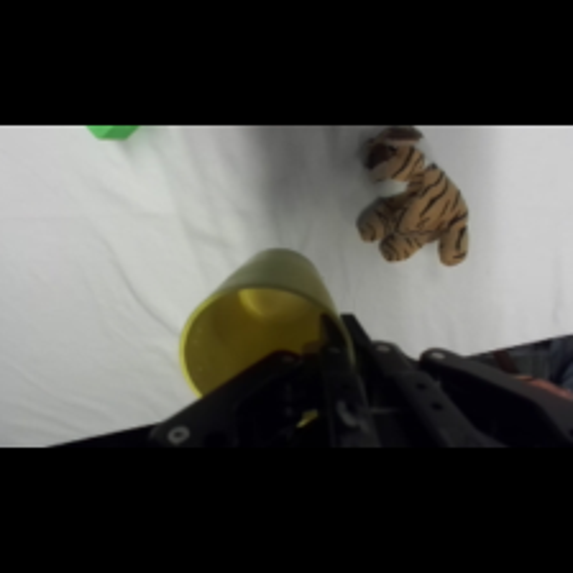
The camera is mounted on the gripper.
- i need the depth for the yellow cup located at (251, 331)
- Approximately 201 millimetres.
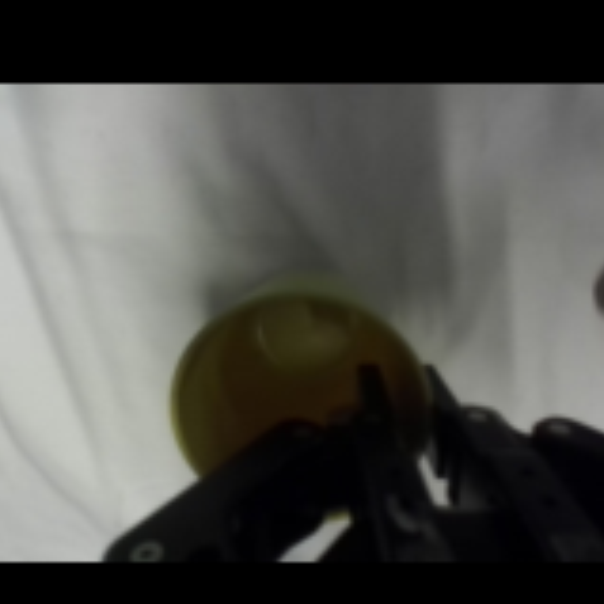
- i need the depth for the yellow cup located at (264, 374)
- Approximately 195 millimetres.
